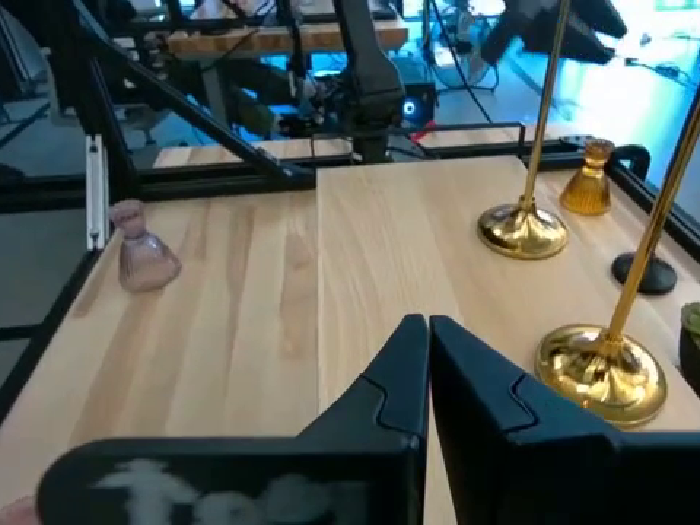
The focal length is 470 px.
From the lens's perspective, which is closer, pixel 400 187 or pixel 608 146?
pixel 400 187

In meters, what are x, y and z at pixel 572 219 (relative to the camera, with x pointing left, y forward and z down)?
(-0.302, 0.618, -0.058)

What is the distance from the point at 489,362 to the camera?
0.078 metres

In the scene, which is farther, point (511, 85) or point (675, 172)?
point (511, 85)

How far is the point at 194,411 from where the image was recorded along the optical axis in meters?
0.425

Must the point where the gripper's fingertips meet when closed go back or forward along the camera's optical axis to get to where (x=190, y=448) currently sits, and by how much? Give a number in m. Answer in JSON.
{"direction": "back", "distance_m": 0.072}

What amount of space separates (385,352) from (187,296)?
50.1cm

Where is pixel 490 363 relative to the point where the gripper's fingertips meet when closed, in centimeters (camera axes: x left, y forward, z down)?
(-0.3, -3.1, -0.1)

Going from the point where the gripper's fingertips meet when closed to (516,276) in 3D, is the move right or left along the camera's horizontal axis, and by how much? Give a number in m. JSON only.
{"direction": "right", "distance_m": 0.093}

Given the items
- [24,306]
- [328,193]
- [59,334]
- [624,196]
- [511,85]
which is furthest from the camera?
[511,85]

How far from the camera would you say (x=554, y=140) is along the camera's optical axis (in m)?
0.769

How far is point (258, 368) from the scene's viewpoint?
459 mm

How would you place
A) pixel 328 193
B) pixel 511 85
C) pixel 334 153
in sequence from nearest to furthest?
1. pixel 328 193
2. pixel 334 153
3. pixel 511 85

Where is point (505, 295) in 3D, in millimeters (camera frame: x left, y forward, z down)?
(-101, 300, 21)

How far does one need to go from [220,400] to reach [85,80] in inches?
17.40

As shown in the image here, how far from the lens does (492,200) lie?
39.1 cm

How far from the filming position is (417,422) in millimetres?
61

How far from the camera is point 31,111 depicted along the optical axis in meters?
3.421

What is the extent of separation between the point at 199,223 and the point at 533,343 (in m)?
0.515

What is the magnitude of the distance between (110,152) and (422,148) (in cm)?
45.1

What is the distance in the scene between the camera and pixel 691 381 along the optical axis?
0.380 metres

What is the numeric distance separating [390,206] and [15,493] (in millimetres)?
362

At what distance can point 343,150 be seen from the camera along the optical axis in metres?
0.812

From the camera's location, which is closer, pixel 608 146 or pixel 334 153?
pixel 608 146

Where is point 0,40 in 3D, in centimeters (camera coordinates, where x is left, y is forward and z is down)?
(235.3, 339.4, -150.6)

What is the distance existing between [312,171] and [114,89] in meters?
0.278

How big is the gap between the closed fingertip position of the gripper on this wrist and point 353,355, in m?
0.169
